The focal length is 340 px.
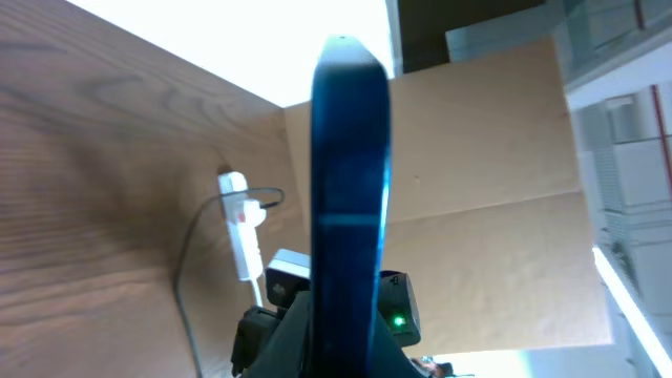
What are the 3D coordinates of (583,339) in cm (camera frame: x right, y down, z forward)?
(64.6, 39.8, 89.2)

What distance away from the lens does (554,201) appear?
2.936ft

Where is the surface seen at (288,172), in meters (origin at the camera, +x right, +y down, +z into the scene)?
(-0.152, -0.050, 1.024)

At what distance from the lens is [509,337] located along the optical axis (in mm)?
933

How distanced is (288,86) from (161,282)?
1.955 ft

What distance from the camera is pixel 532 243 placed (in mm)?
913

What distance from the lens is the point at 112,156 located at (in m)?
0.417

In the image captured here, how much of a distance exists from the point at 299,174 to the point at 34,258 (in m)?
0.781

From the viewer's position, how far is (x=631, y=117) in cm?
285.0

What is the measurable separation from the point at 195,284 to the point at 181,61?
1.255 ft

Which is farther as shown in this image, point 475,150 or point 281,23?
point 475,150

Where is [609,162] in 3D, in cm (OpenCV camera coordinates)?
(238.7, -23.9, 298.0)

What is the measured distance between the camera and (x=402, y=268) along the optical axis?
38.73 inches

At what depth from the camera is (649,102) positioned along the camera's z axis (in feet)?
9.224

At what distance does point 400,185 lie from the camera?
97.4 centimetres

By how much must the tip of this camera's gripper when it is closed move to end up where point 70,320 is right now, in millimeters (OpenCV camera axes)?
(-262, 95, 236)

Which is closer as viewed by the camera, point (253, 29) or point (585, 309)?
point (253, 29)

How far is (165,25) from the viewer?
48.9 cm

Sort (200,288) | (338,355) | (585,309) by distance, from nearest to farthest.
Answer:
(338,355) < (200,288) < (585,309)

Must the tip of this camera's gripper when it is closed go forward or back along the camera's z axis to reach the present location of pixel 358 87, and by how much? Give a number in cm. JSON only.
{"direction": "back", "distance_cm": 4.3}

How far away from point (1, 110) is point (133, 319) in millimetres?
252

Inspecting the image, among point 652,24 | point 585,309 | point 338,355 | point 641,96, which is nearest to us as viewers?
point 338,355

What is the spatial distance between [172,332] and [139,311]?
2.62 inches

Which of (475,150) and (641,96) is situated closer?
(475,150)

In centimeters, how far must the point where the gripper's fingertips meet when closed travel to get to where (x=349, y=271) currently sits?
4.3

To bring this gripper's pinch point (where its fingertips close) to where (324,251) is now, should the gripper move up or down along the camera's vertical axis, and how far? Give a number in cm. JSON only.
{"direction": "up", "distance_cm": 2.3}

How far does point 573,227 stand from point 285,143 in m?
0.832
